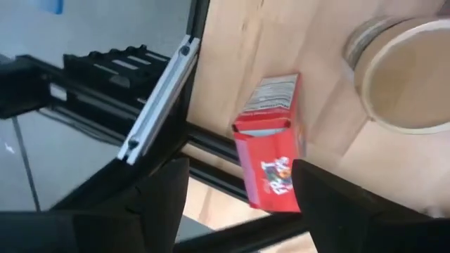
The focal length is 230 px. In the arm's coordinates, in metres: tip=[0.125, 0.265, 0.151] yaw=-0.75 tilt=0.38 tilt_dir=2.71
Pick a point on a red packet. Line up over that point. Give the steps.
Red packet: at (268, 129)
Going straight down, the gripper lands at: (260, 135)
Offset right in the picture: about 0.004 m
Offset up in the picture: about 0.004 m
Picture right, in the arm's axes = (cos(yaw), sin(yaw)) = (cos(-0.75), sin(-0.75)) = (0.732, -0.682)
Picture up, in the arm's axes = (-sin(yaw), cos(yaw)) = (0.682, 0.732)
Move = offset right * picture right + offset up * picture up = 0.004 * (0.732, -0.682) + 0.004 * (0.682, 0.732) = (0.006, 0.000) m
Target = tip + move = (0.125, 0.265) + (0.006, 0.000) = (0.131, 0.265) m
Length of the move = sqrt(0.006^2 + 0.000^2) = 0.006 m
Lined up before the move (within 0.02 m)? 0.006 < 0.02, so yes
